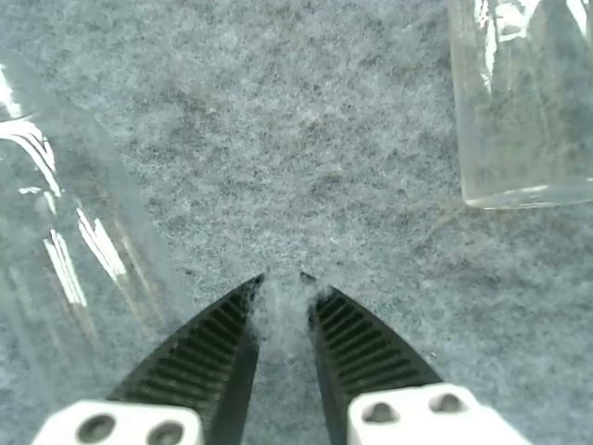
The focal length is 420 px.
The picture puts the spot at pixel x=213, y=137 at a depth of fourteen centimetres.
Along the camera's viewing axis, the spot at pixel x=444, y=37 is fourteen centimetres out.
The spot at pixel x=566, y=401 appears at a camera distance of thirteen centimetres.
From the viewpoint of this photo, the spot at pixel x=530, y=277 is thirteen centimetres away.
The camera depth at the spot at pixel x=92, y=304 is fourteen centimetres.
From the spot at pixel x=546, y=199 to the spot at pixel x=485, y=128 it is three centimetres.
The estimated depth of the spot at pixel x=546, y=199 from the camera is fourteen centimetres.
